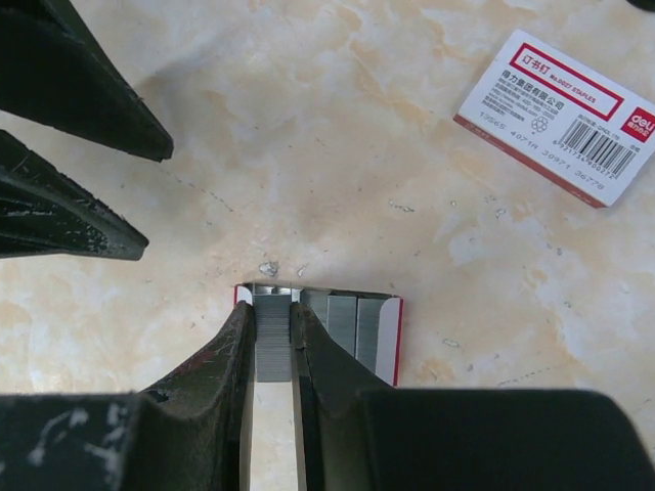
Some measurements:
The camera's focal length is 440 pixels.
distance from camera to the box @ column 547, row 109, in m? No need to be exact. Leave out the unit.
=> 0.17
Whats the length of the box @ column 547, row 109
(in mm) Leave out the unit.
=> 67
